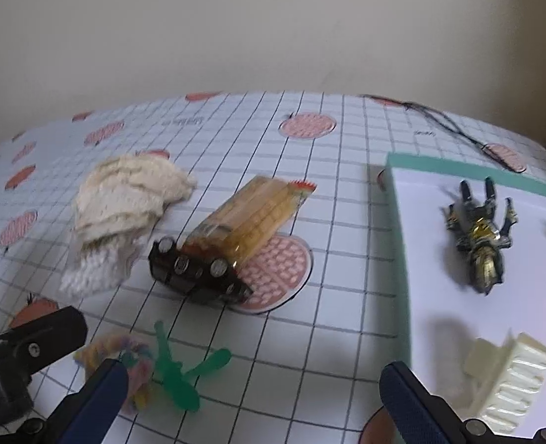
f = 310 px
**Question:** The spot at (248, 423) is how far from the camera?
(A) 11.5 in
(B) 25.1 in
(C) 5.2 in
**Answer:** (C) 5.2 in

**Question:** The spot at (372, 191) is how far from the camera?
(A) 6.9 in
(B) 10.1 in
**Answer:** (B) 10.1 in

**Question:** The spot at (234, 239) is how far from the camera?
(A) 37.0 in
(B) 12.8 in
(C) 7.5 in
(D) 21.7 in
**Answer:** (C) 7.5 in

